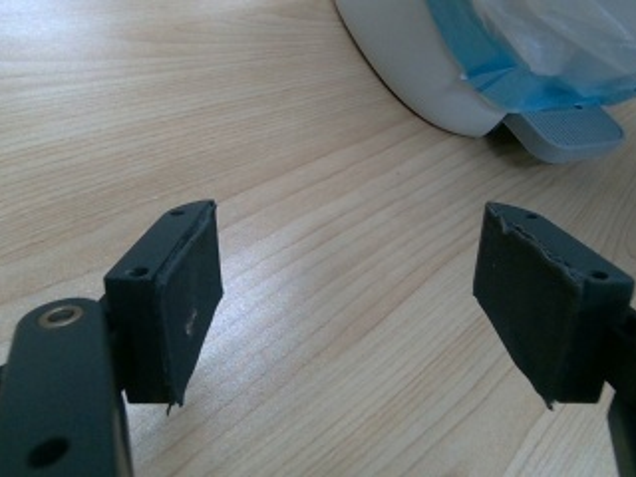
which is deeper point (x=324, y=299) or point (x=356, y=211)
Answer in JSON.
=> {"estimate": "point (x=356, y=211)"}
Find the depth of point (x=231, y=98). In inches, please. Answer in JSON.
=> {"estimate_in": 8.3}
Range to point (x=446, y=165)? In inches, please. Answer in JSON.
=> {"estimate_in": 9.1}
